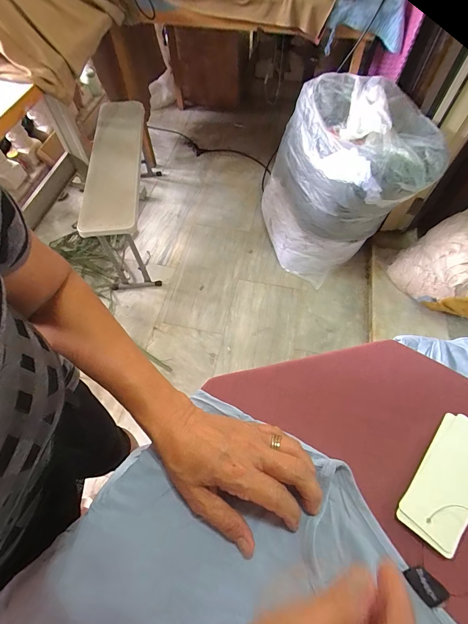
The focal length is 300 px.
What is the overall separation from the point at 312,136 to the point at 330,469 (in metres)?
1.114

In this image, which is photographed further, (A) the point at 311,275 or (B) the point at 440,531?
(A) the point at 311,275

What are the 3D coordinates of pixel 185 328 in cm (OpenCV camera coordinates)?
(-20.7, 7.0, 129.2)

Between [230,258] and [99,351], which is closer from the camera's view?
[99,351]

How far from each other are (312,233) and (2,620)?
4.344 ft

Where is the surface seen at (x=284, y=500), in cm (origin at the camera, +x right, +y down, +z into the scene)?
(4.1, 15.4, 24.8)

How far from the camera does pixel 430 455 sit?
286 millimetres

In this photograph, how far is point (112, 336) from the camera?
12.46 inches

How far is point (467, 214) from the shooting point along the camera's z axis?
117.2cm

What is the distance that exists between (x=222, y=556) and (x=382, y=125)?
4.038ft

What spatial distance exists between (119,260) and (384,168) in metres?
1.154

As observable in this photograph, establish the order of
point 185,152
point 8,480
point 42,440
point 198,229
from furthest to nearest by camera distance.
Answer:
1. point 185,152
2. point 198,229
3. point 42,440
4. point 8,480

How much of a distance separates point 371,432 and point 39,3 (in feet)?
4.547

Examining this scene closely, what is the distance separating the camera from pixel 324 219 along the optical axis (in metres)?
1.212

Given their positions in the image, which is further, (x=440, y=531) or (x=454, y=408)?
(x=454, y=408)

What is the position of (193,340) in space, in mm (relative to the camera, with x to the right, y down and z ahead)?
(-173, 122, 1282)

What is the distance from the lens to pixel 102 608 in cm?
24.8

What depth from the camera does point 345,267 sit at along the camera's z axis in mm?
1445

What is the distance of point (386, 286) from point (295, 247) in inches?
17.63

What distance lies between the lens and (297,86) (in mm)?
2084

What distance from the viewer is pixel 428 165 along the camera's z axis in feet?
3.358

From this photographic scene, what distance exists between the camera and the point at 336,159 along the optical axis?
3.401ft

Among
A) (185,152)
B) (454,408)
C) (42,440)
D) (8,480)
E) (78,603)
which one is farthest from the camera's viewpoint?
(185,152)
